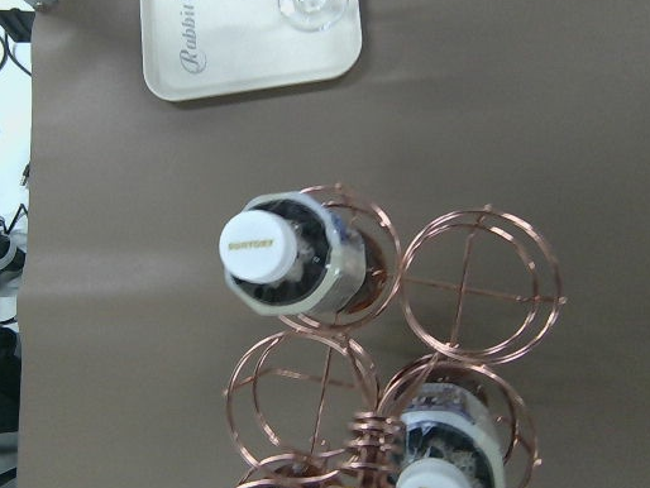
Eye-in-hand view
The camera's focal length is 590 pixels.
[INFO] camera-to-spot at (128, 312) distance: 592 millimetres
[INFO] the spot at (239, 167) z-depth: 570 millimetres
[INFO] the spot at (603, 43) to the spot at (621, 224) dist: 157 millimetres
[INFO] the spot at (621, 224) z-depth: 515 millimetres
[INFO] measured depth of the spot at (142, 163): 586 millimetres
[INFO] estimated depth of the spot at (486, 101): 533 millimetres
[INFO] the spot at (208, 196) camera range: 576 millimetres
